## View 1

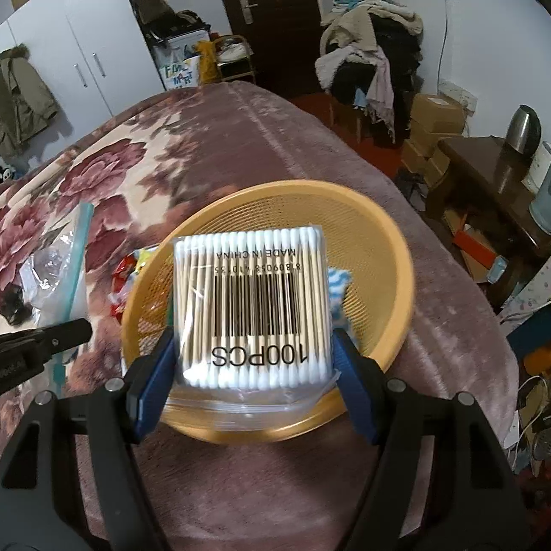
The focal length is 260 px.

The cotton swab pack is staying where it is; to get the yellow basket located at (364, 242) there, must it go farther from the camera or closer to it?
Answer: Closer
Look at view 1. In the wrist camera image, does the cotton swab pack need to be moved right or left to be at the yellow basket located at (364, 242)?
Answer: Right
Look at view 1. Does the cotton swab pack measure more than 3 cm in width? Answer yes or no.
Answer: Yes
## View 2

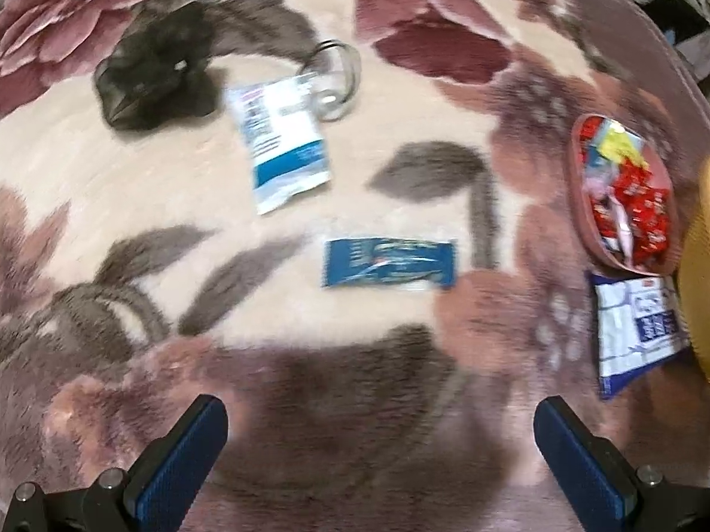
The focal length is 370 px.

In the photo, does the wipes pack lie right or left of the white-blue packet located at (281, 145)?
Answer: Right
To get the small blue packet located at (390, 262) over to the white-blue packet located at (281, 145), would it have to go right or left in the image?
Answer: Left
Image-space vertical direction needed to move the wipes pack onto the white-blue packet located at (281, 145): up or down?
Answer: Up
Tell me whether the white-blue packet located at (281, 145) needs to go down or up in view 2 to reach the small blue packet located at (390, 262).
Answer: Down
